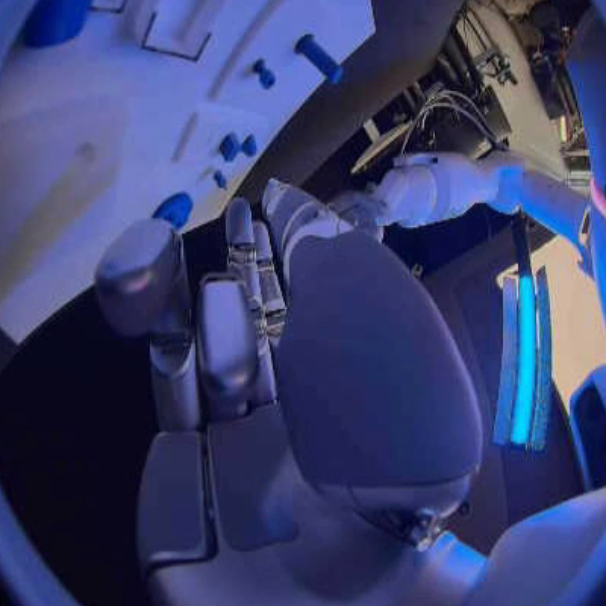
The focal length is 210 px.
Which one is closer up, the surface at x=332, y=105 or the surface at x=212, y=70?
the surface at x=212, y=70
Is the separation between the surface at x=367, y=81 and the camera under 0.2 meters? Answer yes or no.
no
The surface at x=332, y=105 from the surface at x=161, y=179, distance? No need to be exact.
0.31 meters
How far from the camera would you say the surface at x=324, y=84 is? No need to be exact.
0.22 meters
